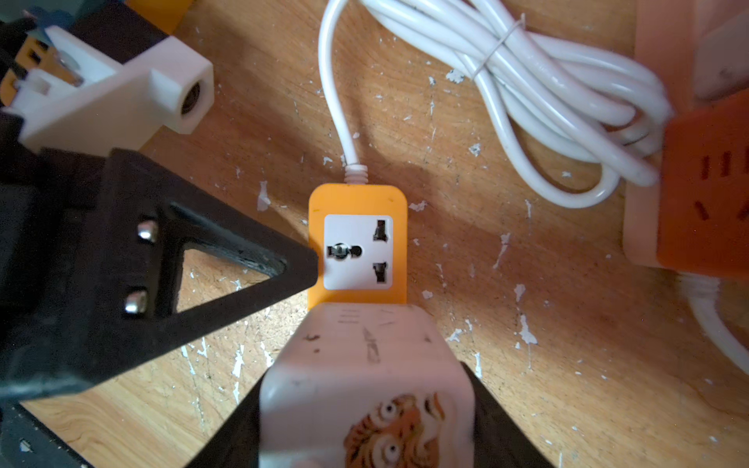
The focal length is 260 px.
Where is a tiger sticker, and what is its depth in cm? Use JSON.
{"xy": [399, 436], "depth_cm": 6.4}
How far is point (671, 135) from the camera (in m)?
0.11
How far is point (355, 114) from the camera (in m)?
0.17
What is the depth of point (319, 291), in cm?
12.6
